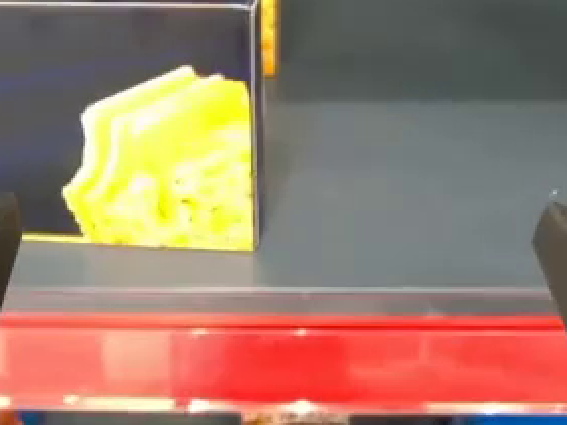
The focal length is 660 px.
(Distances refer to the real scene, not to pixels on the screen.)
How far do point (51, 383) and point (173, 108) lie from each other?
120 mm

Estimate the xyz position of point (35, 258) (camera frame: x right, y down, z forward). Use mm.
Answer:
(-100, 18, 259)

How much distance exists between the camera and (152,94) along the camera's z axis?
21.7 centimetres

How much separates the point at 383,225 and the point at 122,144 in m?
0.113

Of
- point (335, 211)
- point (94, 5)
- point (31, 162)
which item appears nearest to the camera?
point (94, 5)

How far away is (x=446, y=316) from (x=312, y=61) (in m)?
0.173

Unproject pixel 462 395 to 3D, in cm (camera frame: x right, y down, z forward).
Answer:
(6.9, 7.1, 25.8)

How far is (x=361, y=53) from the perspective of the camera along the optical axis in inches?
14.64

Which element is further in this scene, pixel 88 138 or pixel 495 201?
pixel 495 201

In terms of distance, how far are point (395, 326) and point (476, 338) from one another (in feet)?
0.099

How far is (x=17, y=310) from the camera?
243 mm

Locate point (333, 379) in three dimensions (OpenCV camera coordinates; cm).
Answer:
(1.9, 6.4, 25.5)

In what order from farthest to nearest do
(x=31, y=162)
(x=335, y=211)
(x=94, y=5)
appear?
(x=335, y=211) → (x=31, y=162) → (x=94, y=5)

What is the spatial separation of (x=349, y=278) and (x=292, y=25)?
0.631 ft

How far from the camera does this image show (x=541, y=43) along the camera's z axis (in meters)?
0.381

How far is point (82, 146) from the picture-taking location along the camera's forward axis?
232mm

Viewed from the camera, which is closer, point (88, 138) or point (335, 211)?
point (88, 138)

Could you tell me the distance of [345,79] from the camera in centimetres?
35.5

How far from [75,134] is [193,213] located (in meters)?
0.052

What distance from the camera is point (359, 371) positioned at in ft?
0.831

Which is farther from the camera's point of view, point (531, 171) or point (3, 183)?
point (531, 171)

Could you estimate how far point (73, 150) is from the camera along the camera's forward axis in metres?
0.233

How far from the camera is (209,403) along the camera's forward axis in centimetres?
25.6
